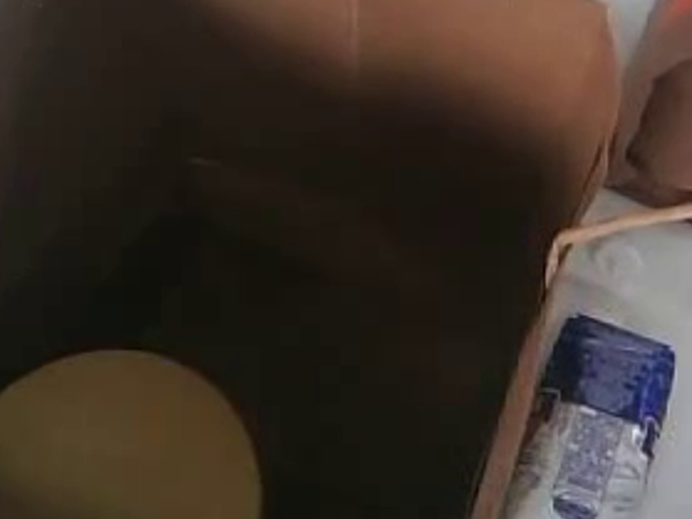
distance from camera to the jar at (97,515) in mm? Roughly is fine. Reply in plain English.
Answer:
The depth is 359 millimeters.
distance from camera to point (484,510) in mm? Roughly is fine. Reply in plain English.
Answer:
The depth is 275 millimeters.
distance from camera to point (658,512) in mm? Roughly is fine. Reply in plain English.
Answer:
The depth is 521 millimeters.
